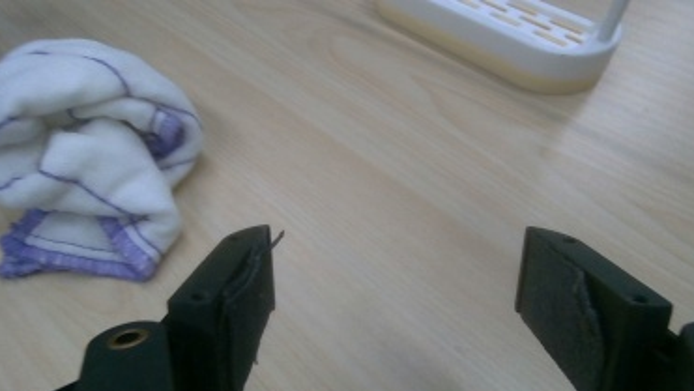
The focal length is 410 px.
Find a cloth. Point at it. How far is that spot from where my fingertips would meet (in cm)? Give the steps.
Where the fingertips would meet: pixel (390, 248), depth: about 11.2 cm
Cloth: pixel (83, 130), depth: about 16.5 cm
Forward = object depth - fingertip depth = 16.5 - 11.2 = 5.3 cm
Right of the fingertips: about -12.1 cm
Down from the fingertips: about -4.5 cm
Total distance = sqrt(forward^2 + right^2 + down^2) = sqrt(5.3^2 + (-12.1)^2 + (-4.5)^2) = 14.0 cm
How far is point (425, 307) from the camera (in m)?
0.16
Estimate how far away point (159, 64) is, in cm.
26.0
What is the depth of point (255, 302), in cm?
8.4
